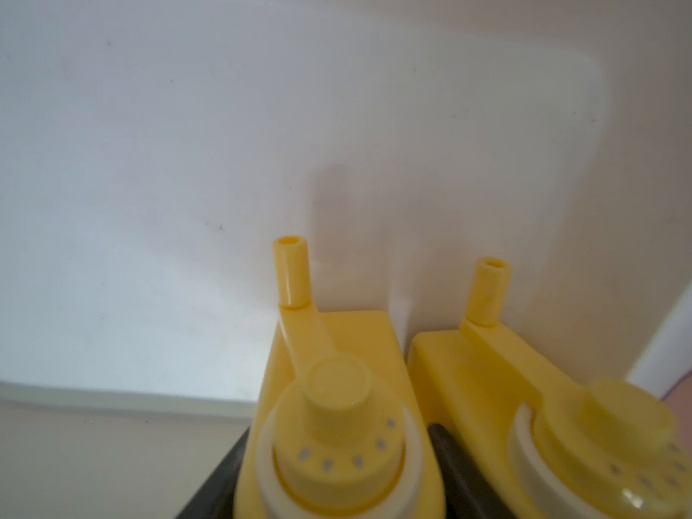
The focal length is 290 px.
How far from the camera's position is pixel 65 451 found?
0.446 ft

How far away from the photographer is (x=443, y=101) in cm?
9.4

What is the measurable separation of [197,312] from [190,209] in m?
0.043

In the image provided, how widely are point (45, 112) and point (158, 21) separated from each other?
1.82 inches

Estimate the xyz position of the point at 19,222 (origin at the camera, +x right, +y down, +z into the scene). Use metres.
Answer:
(-0.119, -0.013, 0.106)

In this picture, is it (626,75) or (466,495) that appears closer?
(466,495)

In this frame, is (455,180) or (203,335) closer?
(455,180)

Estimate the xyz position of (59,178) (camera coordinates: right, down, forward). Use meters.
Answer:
(-0.098, -0.026, 0.100)

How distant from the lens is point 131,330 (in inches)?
4.95

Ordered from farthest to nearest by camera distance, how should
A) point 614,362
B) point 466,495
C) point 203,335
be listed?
point 203,335 > point 614,362 > point 466,495

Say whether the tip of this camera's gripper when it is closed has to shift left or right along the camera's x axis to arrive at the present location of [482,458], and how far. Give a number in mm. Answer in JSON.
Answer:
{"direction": "right", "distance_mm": 33}

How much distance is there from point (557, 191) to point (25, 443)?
0.256 metres

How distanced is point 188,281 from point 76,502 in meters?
0.106

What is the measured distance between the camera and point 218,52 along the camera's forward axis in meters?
0.088

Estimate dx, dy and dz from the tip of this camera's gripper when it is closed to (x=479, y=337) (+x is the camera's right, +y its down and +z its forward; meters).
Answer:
(0.045, -0.029, 0.004)

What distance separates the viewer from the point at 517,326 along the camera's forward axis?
126 mm

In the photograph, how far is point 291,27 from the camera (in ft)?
0.281

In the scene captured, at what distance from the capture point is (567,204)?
108 mm

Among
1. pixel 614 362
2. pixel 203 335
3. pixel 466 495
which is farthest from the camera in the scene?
pixel 203 335

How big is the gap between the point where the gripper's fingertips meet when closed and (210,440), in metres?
0.095

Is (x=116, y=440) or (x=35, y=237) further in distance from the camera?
(x=116, y=440)

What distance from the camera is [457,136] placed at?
98 millimetres

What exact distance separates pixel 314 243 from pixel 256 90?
5.0cm

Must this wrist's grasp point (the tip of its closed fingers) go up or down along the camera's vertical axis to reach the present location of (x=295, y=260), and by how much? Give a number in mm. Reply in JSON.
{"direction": "up", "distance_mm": 53}

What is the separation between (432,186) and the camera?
10.4cm

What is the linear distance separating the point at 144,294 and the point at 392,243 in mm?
102

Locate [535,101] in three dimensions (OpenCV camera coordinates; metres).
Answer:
(0.060, -0.047, 0.095)
